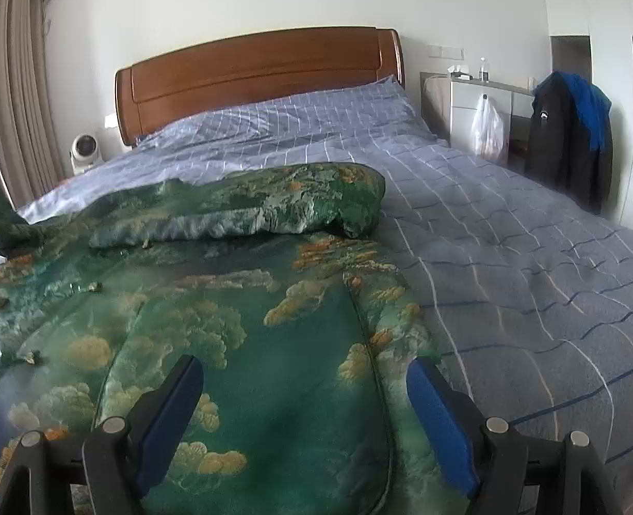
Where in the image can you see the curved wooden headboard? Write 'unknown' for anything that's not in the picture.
(258, 75)
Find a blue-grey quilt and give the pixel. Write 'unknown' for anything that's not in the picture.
(531, 251)
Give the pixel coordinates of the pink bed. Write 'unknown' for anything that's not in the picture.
unknown
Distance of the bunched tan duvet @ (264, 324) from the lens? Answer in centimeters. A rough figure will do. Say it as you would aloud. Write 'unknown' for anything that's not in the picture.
unknown
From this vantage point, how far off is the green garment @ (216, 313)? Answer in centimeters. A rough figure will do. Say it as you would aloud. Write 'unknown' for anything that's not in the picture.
Seventeen centimetres.
